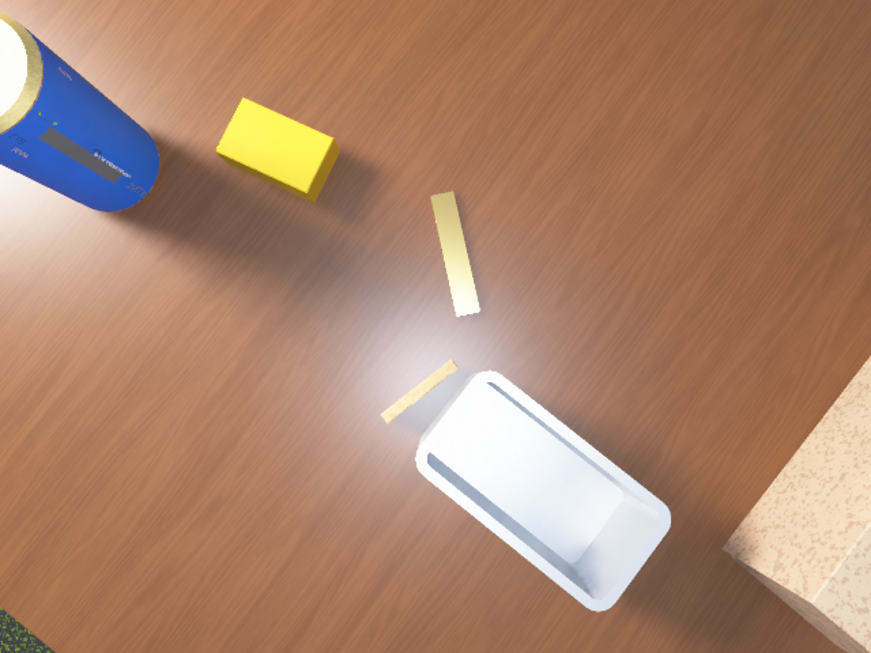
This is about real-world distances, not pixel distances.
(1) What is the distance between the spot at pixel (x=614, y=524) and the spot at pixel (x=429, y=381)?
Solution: 145 millimetres
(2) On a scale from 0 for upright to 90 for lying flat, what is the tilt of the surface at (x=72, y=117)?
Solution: 0°
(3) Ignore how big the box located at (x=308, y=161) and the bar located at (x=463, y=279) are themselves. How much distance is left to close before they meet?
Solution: 70 millimetres
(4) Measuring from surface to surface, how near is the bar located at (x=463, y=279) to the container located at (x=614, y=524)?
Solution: 39 millimetres
